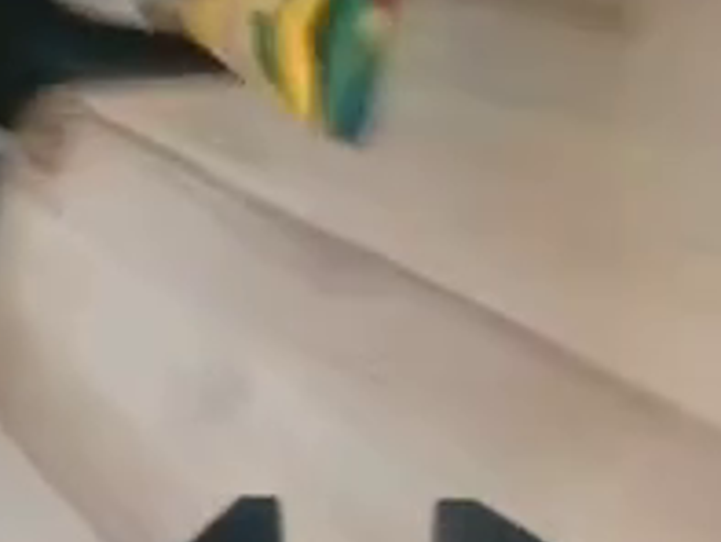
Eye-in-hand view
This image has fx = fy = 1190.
Q1. What's the distance from my viewpoint to the point at (269, 49), in cm?
A1. about 23.0 cm

Q2. depth check: the point at (631, 287) beyond the point at (1, 283)? (yes/no)
A2. no

Q3. Roughly how far is the point at (269, 49) from the point at (415, 488) in the actual scene, in cm?
A3. about 12.9 cm

Q4. What depth does the camera see the point at (583, 82) at, in cm?
A4. about 28.9 cm

Q5. Not the pixel distance, the real one: how far is the point at (631, 287) from the point at (583, 82), in cm?
A5. about 5.3 cm

Q6. How far off is the point at (415, 488) from whoever took this picture, in cm?
A6. about 30.7 cm

Q7. Judging from the image, how far is the point at (638, 133) from the point at (1, 283), in cm?
A7. about 32.6 cm

